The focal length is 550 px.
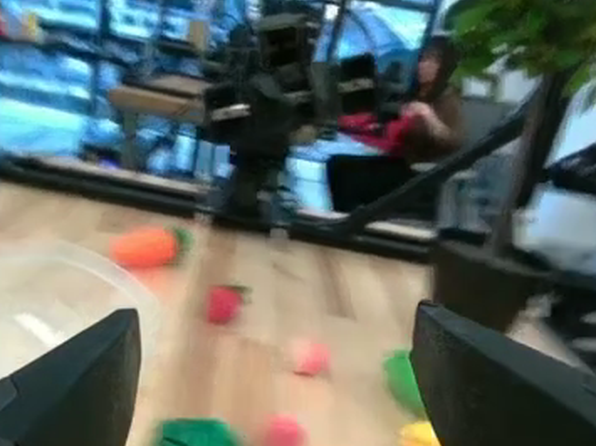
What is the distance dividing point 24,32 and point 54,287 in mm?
4004

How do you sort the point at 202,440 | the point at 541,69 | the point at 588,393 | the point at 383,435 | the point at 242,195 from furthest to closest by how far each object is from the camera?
the point at 242,195
the point at 541,69
the point at 383,435
the point at 202,440
the point at 588,393

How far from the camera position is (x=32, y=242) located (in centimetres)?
55.4

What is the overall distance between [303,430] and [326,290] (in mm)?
284

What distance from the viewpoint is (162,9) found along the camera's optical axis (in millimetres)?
3701

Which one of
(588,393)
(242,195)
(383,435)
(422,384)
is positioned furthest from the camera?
(242,195)

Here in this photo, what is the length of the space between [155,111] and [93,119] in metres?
2.126

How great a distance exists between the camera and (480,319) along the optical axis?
1.817ft

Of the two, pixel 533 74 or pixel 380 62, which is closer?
pixel 533 74

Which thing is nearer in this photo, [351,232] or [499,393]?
[499,393]

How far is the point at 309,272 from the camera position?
26.38 inches

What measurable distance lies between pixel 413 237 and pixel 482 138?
0.590 feet

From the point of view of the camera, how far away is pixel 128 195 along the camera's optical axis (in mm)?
741

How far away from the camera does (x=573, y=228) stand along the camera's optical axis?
515.6 cm

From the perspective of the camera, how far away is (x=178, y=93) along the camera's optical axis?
2182 millimetres

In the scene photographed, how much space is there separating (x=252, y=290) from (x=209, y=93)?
21.3 centimetres

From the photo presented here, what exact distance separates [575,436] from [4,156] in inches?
33.07

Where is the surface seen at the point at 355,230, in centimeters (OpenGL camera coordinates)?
(7.8, -1.1, -80.3)

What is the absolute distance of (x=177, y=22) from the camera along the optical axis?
143.94 inches

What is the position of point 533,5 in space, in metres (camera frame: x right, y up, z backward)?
(0.199, 0.187, -0.502)

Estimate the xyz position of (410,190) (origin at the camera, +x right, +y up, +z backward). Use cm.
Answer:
(15.1, 4.5, -78.3)

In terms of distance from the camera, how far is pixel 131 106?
207.9 cm

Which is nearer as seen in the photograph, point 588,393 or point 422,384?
point 588,393
